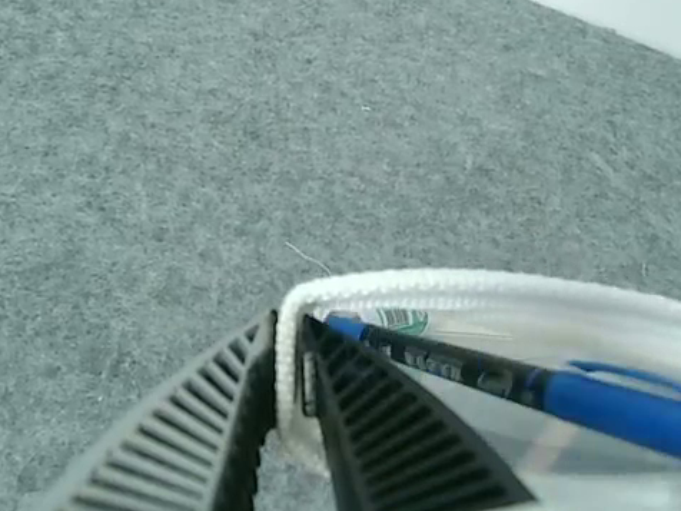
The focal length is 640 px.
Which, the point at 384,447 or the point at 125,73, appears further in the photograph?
the point at 125,73

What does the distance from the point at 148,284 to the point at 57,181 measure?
0.074m

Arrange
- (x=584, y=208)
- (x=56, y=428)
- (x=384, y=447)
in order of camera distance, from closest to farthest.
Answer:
(x=384, y=447) → (x=56, y=428) → (x=584, y=208)

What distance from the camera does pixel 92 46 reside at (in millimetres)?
365

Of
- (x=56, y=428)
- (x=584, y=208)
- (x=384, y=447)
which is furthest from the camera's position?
(x=584, y=208)

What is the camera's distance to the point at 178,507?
8.6 centimetres

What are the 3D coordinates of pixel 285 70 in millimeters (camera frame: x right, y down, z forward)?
(-32, -106, 373)

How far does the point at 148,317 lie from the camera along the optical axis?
0.968 ft

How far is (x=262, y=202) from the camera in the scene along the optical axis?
0.331 m

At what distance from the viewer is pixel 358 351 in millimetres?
120

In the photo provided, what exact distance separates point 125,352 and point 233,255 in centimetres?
6.7

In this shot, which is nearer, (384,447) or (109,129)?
(384,447)

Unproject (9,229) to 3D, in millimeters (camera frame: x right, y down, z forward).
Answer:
(-156, -12, 307)

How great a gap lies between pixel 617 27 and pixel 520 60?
0.270ft

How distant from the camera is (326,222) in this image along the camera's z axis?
33.0 cm

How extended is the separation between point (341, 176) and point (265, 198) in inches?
1.68

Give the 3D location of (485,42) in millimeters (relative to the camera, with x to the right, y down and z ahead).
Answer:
(90, -132, 402)

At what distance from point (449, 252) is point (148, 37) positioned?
0.211m

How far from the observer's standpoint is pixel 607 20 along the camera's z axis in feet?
1.391

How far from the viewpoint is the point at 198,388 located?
11.0 cm

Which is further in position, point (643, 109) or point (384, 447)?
point (643, 109)

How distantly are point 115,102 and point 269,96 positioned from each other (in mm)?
82

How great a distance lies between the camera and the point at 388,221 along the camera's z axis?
335 millimetres
